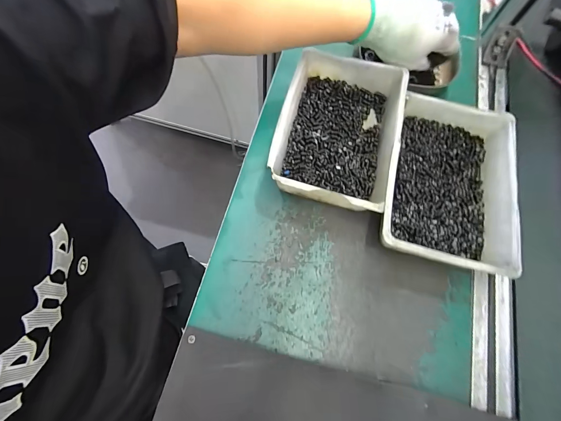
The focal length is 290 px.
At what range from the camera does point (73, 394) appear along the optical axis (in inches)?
10.95

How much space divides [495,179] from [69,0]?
1.443 ft

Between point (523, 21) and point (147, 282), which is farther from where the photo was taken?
point (523, 21)

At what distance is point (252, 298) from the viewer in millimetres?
318

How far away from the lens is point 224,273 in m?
0.326

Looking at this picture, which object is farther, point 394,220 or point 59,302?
point 394,220

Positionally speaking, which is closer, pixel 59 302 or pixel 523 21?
pixel 59 302

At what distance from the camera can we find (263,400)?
0.930 ft

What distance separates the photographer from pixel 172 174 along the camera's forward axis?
3.733ft

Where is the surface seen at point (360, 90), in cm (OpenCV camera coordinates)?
(11.1, -16.6, 40.0)

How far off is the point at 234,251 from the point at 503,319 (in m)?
0.311

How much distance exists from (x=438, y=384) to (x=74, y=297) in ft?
1.248

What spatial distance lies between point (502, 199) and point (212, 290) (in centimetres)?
34.8

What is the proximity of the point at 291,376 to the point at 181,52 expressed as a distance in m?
0.351

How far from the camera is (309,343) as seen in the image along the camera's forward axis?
304 mm

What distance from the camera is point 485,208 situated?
1.123 feet

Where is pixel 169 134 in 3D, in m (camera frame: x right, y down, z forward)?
(-0.438, -0.298, 1.131)

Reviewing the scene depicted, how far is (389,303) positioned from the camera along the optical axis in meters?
0.320

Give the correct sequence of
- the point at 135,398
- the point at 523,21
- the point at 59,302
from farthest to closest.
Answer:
the point at 523,21 → the point at 135,398 → the point at 59,302

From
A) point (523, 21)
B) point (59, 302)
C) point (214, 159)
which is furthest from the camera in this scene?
point (214, 159)

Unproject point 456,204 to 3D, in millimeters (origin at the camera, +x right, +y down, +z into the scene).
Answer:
(210, -7, 345)

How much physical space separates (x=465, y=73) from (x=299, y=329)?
0.502 meters

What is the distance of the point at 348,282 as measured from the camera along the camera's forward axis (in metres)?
0.328
